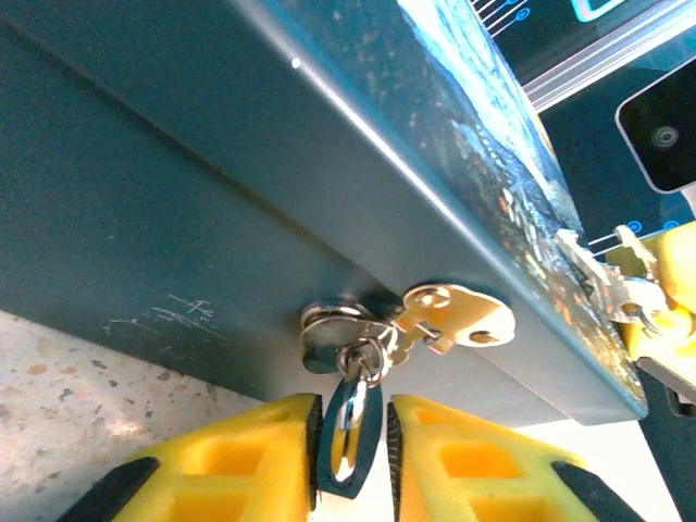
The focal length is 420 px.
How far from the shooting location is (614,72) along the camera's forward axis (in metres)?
0.63

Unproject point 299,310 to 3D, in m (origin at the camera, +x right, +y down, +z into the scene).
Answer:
(-0.008, 0.009, 0.072)

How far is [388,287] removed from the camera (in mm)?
61

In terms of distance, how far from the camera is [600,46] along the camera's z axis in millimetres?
619

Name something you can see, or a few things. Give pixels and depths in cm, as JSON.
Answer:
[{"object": "silvery hasp", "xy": [457, 315], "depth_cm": 6.3}, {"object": "key", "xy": [350, 431], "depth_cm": 7.7}, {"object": "padlock", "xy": [335, 338], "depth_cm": 7.2}]

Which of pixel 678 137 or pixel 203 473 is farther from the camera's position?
pixel 678 137

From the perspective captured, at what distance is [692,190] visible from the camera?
168 mm

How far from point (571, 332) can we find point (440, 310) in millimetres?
26

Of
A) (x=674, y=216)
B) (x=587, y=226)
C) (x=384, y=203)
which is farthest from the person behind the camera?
(x=587, y=226)

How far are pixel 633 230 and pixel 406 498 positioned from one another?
0.67m

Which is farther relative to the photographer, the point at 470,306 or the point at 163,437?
the point at 163,437

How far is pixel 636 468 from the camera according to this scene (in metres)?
0.41

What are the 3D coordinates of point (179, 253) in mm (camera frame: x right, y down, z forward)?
(-25, -1, 62)

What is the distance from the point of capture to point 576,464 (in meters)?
0.06

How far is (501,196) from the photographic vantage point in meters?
0.07

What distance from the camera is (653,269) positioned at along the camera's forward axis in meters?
0.10

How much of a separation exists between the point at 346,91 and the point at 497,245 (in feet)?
0.10
